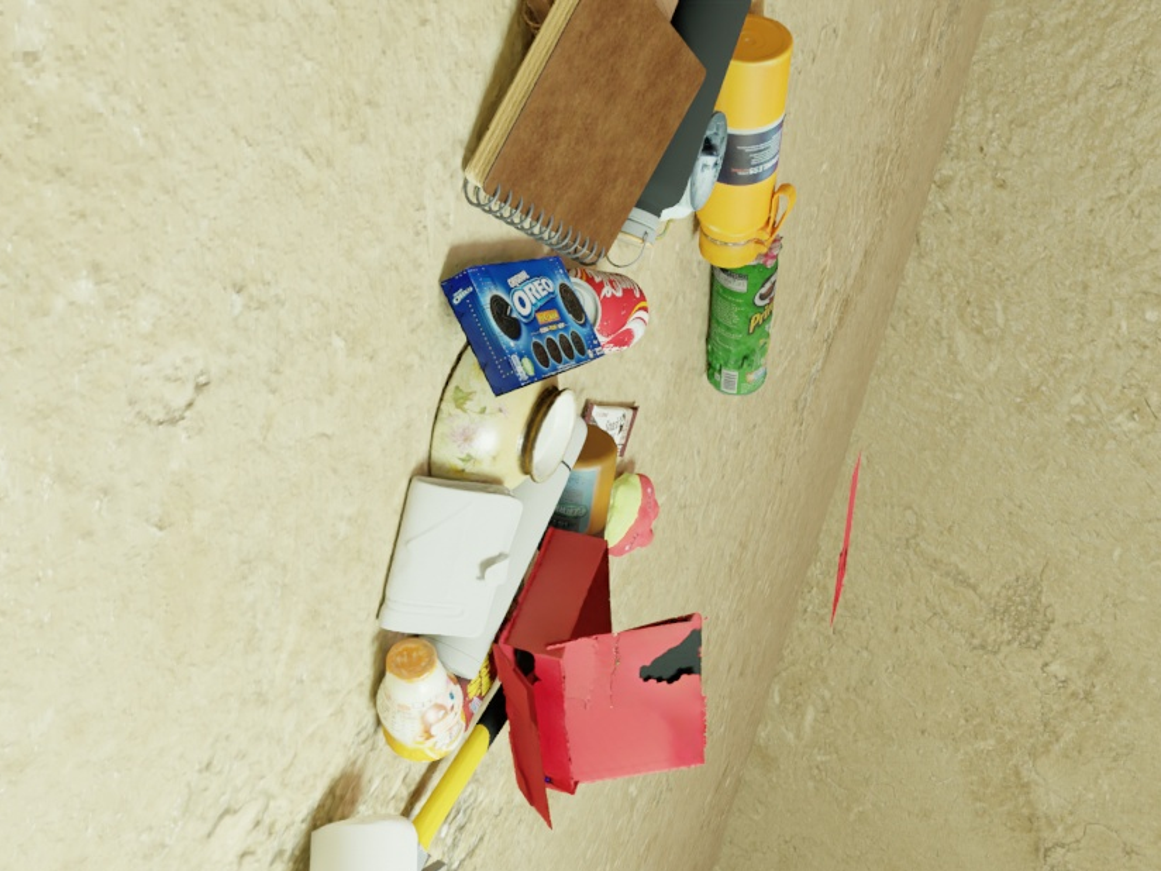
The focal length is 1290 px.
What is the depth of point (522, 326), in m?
0.86
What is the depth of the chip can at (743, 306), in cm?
143.3
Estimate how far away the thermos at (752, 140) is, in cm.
118.2
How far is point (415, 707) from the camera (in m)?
0.91
